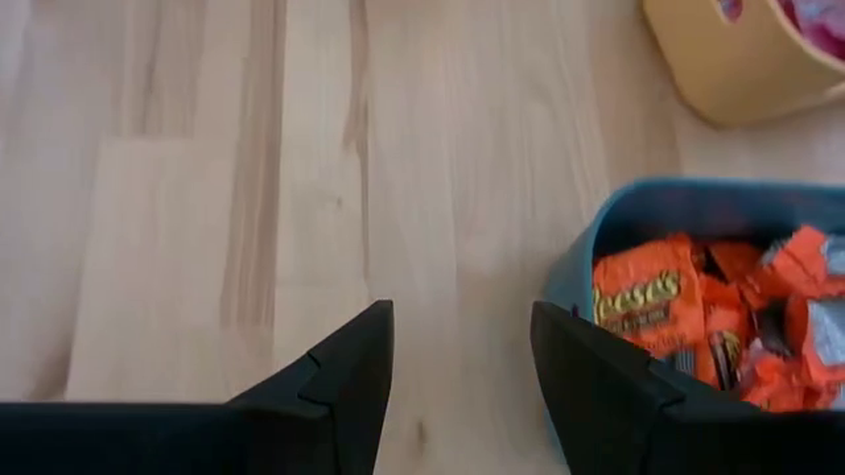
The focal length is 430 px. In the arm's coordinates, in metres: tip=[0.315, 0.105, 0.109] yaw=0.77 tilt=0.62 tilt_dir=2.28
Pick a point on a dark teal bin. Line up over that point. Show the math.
Dark teal bin: at (581, 269)
Going straight down, the gripper lands at: (435, 333)
Gap right in the image ≈ 0.049 m
Gap up in the image ≈ 0.019 m
Image right, in the arm's axes = (cos(yaw), sin(yaw)) = (cos(0.77), sin(0.77)) = (0.718, 0.696)
Image up, in the arm's axes = (-sin(yaw), cos(yaw)) = (-0.696, 0.718)
Move = gap right × image right + gap up × image up = 0.049 × (0.718, 0.696) + 0.019 × (-0.696, 0.718) = (0.022, 0.048) m
Target = tip + move = (0.315, 0.105) + (0.022, 0.048) = (0.337, 0.153) m
Length of the move = √(0.022² + 0.048²) = 0.053 m
Lined up to begin with (within 0.02 m)? 0.053 ≥ 0.02, so no
